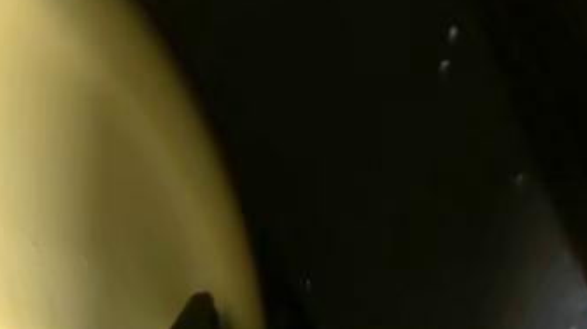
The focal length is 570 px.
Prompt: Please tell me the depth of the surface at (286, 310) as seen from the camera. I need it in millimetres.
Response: Around 96mm.

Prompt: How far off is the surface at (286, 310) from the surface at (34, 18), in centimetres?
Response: Around 6.6cm.

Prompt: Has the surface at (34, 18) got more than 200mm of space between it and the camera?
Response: No.

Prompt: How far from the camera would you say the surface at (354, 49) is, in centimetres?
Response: Around 9.1cm.

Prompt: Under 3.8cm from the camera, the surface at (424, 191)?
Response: No.

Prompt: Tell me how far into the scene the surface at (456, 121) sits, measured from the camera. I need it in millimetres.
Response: Around 91mm.

